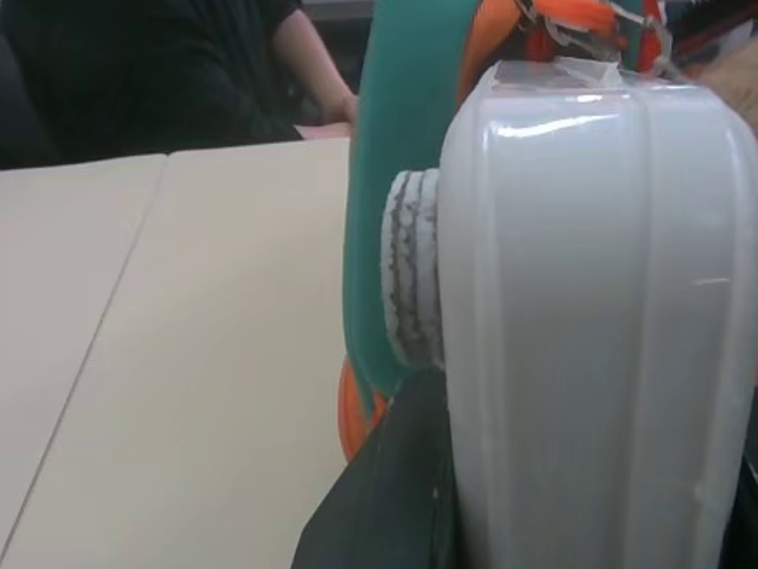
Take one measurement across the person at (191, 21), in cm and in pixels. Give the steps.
Physical span ≈ 37.3 cm
Edges: (8, 39), (301, 11)
Apparent span = √((301 - 8)² + (39 - 11)²) = 294 px
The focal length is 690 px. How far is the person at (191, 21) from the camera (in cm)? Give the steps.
Depth = focal length · physical span / apparent span = 690 · 37.3 / 294 = 87.5 cm
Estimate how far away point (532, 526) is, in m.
0.061
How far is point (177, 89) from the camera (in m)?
0.857
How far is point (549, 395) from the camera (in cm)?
5.9
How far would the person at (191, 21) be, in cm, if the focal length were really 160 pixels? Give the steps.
Depth = focal length · physical span / apparent span = 160 · 37.3 / 294 = 20.3 cm
